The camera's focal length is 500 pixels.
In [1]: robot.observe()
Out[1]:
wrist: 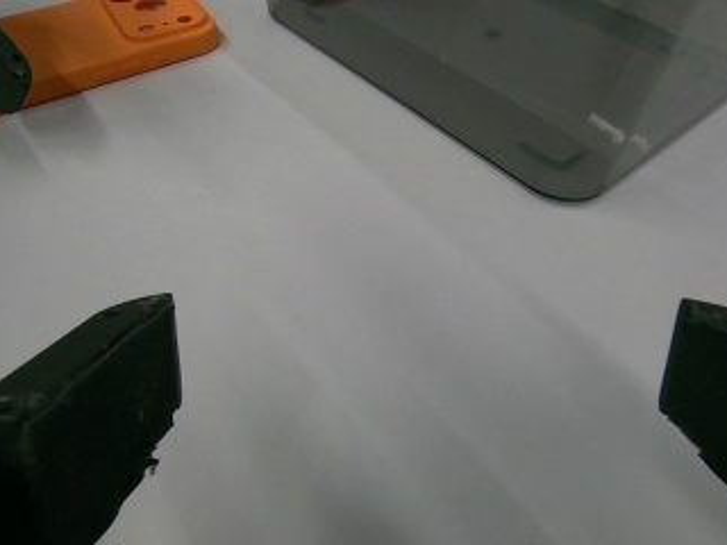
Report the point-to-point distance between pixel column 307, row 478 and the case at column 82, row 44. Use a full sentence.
The distance separating pixel column 307, row 478 and the case at column 82, row 44 is roughly 0.246 m.

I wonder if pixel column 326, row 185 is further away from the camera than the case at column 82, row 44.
no

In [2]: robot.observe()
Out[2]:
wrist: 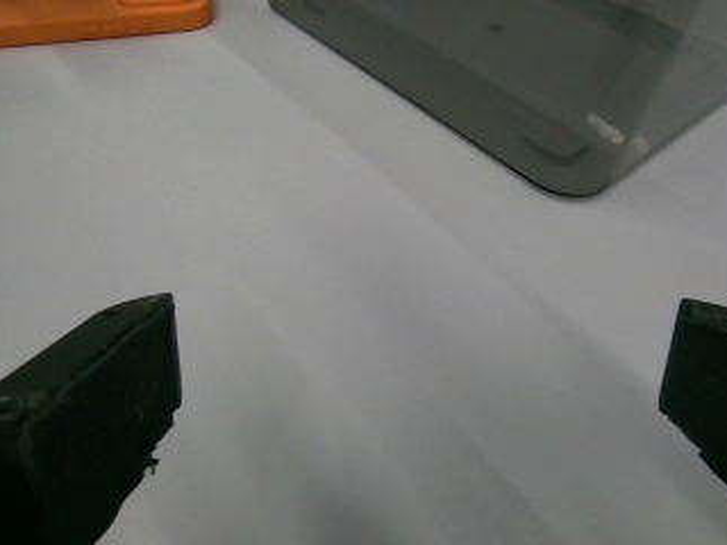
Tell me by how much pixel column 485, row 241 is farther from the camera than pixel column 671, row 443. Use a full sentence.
The offset in depth of pixel column 485, row 241 relative to pixel column 671, row 443 is 0.044 m.

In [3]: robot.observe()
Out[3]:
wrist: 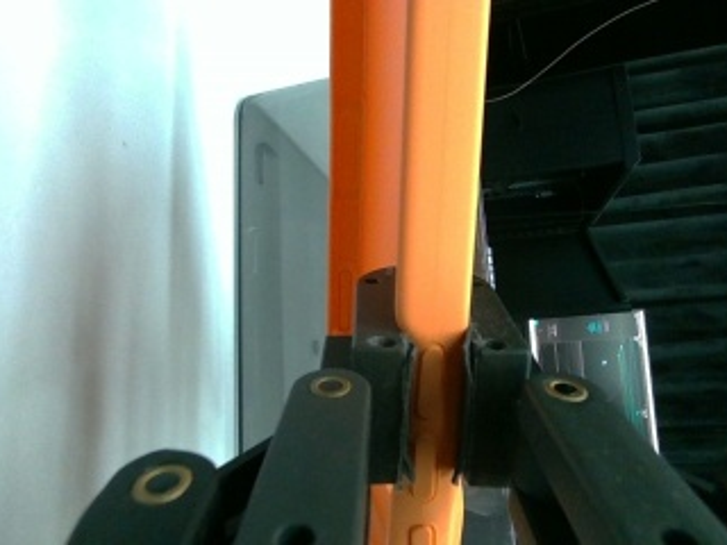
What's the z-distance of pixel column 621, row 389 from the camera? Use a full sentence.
Pixel column 621, row 389 sits 1.522 m from the camera.

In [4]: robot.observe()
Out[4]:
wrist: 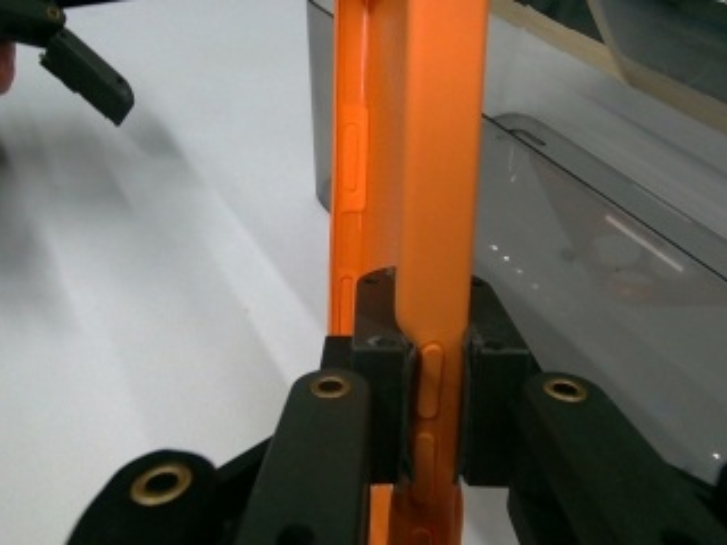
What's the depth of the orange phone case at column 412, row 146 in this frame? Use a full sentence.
Looking through the camera, the orange phone case at column 412, row 146 is about 0.071 m away.

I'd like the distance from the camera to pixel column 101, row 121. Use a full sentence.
In this image, the depth of pixel column 101, row 121 is roughly 0.302 m.

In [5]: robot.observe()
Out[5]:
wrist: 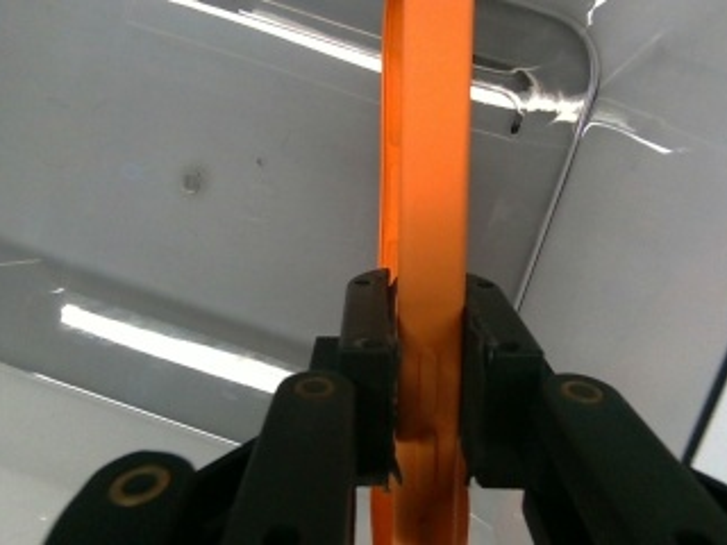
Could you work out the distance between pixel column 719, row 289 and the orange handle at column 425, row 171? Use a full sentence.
As the crow flies, pixel column 719, row 289 to the orange handle at column 425, row 171 is 0.132 m.

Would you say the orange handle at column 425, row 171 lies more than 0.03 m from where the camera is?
yes

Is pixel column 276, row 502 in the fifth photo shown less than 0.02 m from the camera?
no

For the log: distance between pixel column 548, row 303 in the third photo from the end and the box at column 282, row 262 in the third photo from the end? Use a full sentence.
The distance of pixel column 548, row 303 in the third photo from the end from the box at column 282, row 262 in the third photo from the end is about 1.485 m.

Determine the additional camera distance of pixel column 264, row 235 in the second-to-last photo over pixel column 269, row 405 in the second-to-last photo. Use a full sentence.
The camera's distance to pixel column 264, row 235 in the second-to-last photo is greater than its distance to pixel column 269, row 405 in the second-to-last photo by 0.059 m.

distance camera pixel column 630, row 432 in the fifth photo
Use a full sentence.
The camera's distance to pixel column 630, row 432 in the fifth photo comes out to 0.059 m.

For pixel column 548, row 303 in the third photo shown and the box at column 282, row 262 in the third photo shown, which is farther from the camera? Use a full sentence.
Comparing the box at column 282, row 262 in the third photo shown and pixel column 548, row 303 in the third photo shown, the more distant object is pixel column 548, row 303 in the third photo shown.

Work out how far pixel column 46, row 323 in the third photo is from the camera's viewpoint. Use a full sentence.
Measured from the camera, pixel column 46, row 323 in the third photo is 0.115 m away.

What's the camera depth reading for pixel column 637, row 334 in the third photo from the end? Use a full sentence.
The depth of pixel column 637, row 334 in the third photo from the end is 1.488 m.

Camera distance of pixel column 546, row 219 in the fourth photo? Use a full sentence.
The range from the camera to pixel column 546, row 219 in the fourth photo is 0.256 m.

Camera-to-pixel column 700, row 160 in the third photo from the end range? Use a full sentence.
Relative to the camera, pixel column 700, row 160 in the third photo from the end sits at a depth of 1.864 m.

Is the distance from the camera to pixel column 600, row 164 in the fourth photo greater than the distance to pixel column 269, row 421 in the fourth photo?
yes

